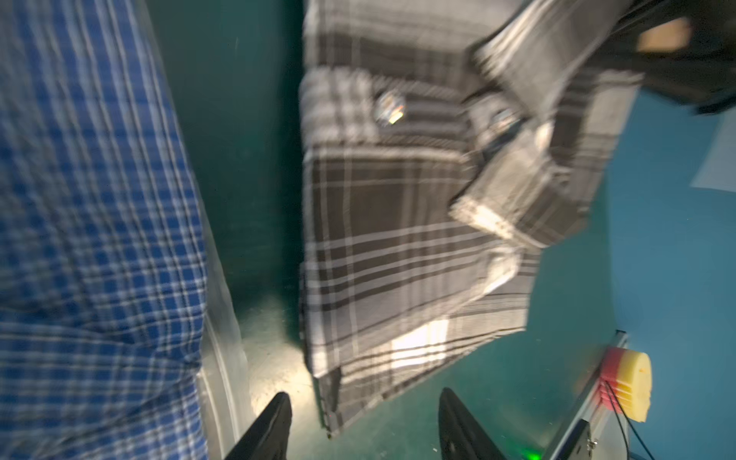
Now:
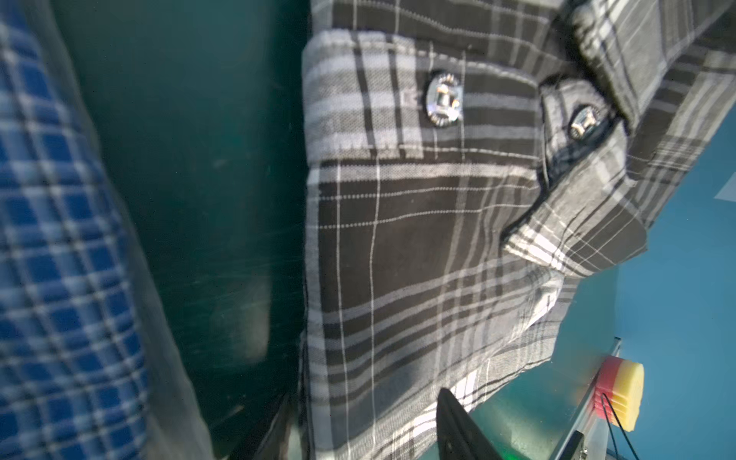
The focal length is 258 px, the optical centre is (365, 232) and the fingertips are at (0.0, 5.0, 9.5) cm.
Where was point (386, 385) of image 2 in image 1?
[363, 306]
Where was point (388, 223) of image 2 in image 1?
[356, 187]
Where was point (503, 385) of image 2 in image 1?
[477, 344]
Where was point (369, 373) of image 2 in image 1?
[348, 292]
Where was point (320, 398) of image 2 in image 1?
[314, 305]
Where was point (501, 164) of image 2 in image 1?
[437, 147]
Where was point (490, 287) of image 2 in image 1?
[443, 244]
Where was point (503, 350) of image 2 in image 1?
[473, 312]
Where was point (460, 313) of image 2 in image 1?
[420, 262]
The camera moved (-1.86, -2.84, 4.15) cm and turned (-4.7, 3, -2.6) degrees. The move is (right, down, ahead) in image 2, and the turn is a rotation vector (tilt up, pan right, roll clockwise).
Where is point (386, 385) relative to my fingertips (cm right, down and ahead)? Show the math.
In image 1: (363, 306)
Lens distortion: small
Without the rotation = (363, 306) rotated by (4.7, -3, 2.6) degrees = (347, 283)
Shift in y = 283 − 385 = -102 px
Pixels from centre = 283 − 232 = 51 px
Depth = (focal length × move down − pixels from centre × move ahead) / shift = (258 × (-2.84) − 51 × 4.15) / (-102) = (-732.72 − 211.65) / (-102) = -944.37 / (-102) = 9.3 cm
Right of the camera ≈ 0.8 cm
Down from the camera ≈ 5.2 cm
Offset = (right, down, depth) − fingertips = (0.8, 5.2, 9.3) − (0.0, 5.0, 9.5) = (0.8, 0.2, -0.2) cm
Between the fingers? yes
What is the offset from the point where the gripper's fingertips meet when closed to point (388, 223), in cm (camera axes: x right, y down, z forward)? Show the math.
In image 1: (356, 187)
Lens distortion: small
Without the rotation = (356, 187) rotated by (4.7, -3, 2.6) degrees = (345, 164)
Shift in y = 164 − 223 = -59 px
Pixels from centre = 164 − 232 = -68 px
Depth = (focal length × move down − pixels from centre × move ahead) / shift = (258 × (-2.84) − (-68) × 4.15) / (-59) = (-732.72 − (-282.2)) / (-59) = -450.52 / (-59) = 7.6 cm
Right of the camera = (x − centre x) × depth / focal length = (388 − 365) × 7.6 / 258 = 0.7 cm
Down from the camera = (y − centre y) × depth / focal length = (223 − 232) × 7.6 / 258 = -0.3 cm
Offset = (right, down, depth) − fingertips = (0.7, -0.3, 7.6) − (0.0, 5.0, 9.5) = (0.7, -5.3, -1.9) cm
Between the fingers? no
